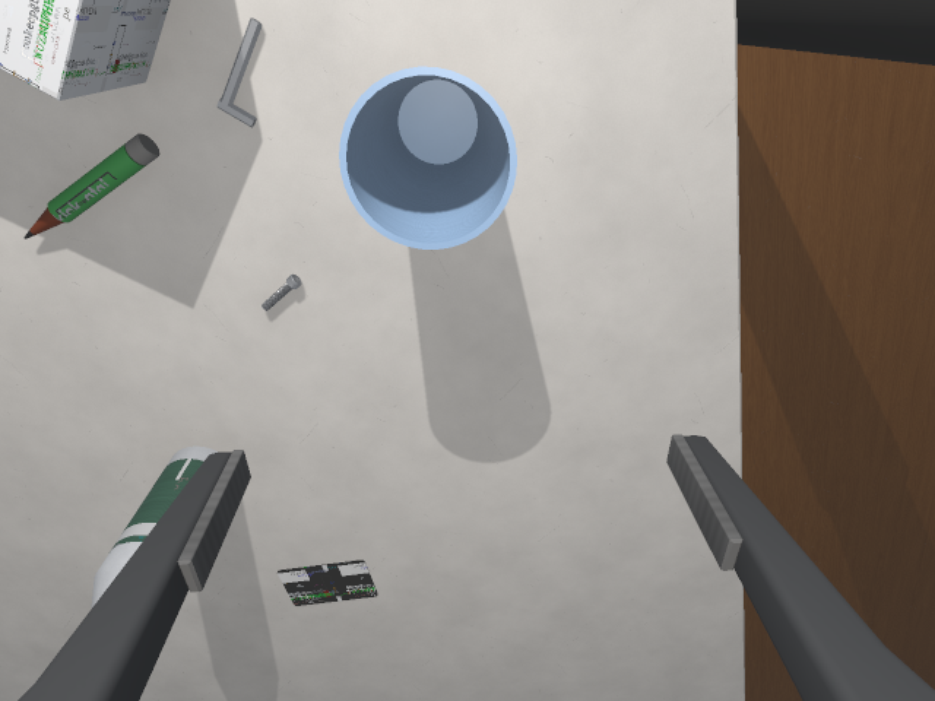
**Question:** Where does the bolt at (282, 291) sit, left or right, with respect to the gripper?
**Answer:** left

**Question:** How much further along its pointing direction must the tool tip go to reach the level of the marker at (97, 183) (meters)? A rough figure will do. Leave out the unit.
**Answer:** 0.25

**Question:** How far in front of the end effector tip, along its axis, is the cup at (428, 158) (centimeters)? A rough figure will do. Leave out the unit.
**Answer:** 26

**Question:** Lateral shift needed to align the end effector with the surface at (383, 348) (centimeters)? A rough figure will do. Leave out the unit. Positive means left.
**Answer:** 5

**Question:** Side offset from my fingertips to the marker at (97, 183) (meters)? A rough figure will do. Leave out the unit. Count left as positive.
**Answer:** 0.21

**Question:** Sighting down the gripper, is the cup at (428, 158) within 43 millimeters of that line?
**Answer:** yes

